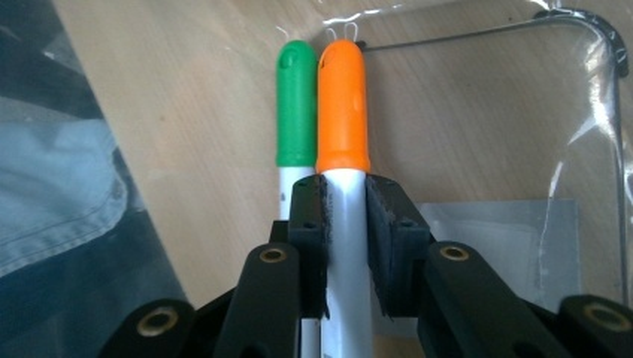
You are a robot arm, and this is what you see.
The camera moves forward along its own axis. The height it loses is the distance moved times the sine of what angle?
73°
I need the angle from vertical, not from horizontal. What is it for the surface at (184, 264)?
90°
